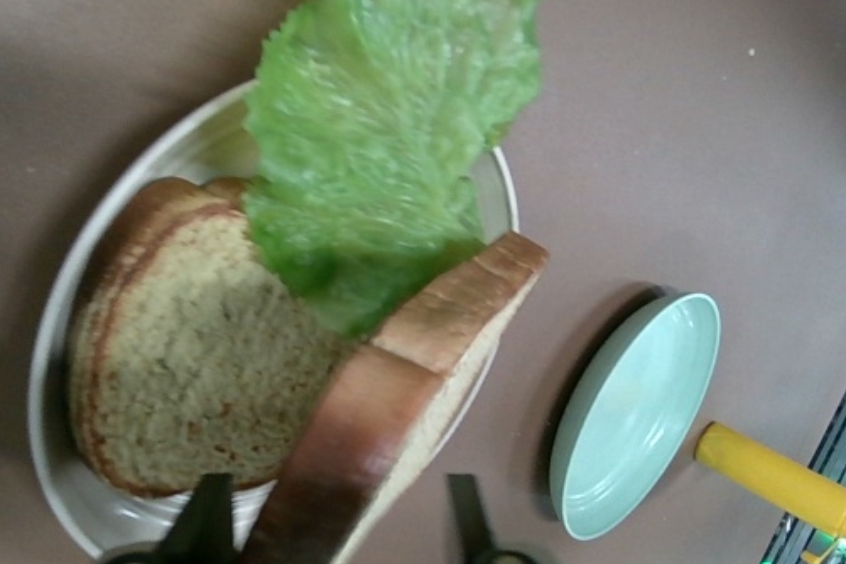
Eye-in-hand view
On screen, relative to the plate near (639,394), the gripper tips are lower.
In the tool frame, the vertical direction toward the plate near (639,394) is down.
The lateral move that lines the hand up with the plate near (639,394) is 8 in right.
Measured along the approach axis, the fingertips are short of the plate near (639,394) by 13 in.
